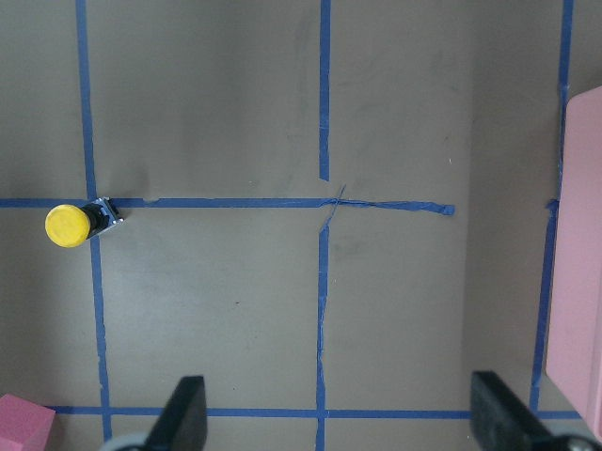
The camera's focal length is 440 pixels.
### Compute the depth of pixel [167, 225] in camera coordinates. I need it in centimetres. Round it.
~46 centimeters.

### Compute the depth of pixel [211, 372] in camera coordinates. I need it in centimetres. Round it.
~48 centimeters.

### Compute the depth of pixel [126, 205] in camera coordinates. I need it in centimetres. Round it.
~45 centimeters.

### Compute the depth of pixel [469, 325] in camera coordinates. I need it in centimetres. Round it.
~47 centimeters.

